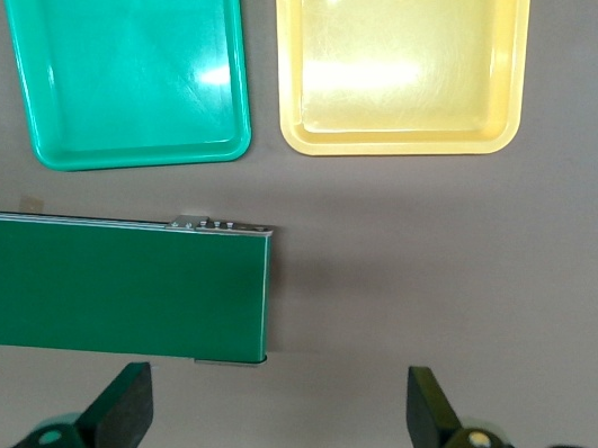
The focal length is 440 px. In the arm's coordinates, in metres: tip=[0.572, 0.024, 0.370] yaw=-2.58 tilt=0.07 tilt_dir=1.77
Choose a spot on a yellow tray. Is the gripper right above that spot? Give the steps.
Yellow tray: at (403, 38)
Going straight down, the gripper lands at: (307, 213)
Gap right in the picture ≈ 0.109 m
Gap up in the picture ≈ 0.199 m
Picture right, in the arm's axes = (cos(yaw), sin(yaw)) = (cos(-2.58), sin(-2.58)) = (-0.846, -0.533)
Picture up, in the arm's axes = (-sin(yaw), cos(yaw)) = (0.533, -0.846)
Move = gap right × picture right + gap up × picture up = 0.109 × (-0.846, -0.533) + 0.199 × (0.533, -0.846) = (0.014, -0.226) m
Target = tip + move = (0.572, 0.024) + (0.014, -0.226) = (0.586, -0.202) m
Distance to move = √(0.014² + (-0.226)²) = 0.226 m
Lined up (within 0.02 m)? 0.226 ≥ 0.02, so no
